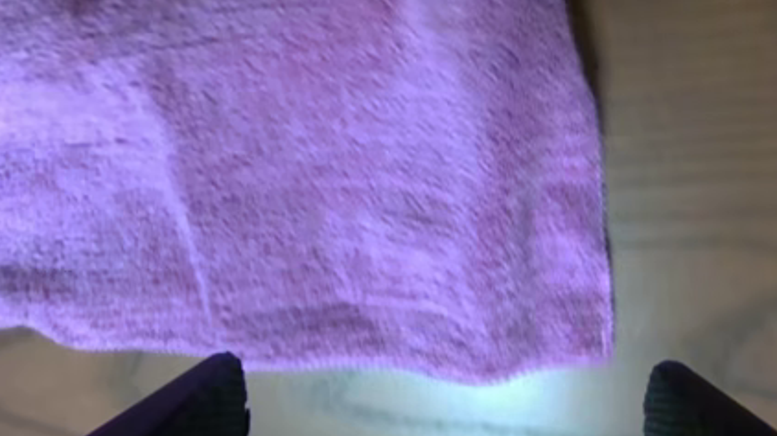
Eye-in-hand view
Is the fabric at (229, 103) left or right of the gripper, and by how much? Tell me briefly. Something like 71 millimetres to the left.
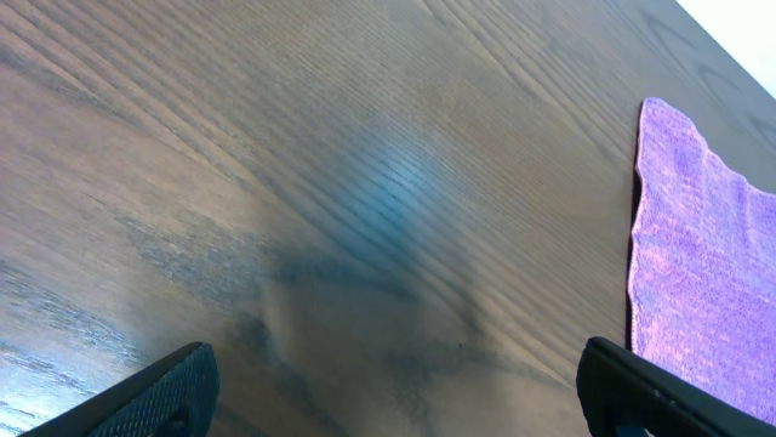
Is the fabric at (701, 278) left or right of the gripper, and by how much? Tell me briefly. Something like 248 millimetres to the right.
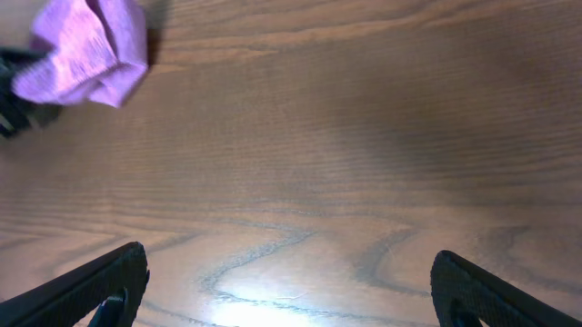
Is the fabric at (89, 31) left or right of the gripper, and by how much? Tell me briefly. Something like 195 millimetres to the left.
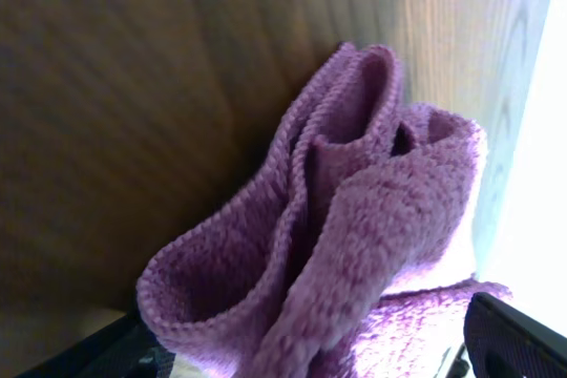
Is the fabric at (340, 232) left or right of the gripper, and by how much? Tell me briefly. Something like 7 millimetres to the right.
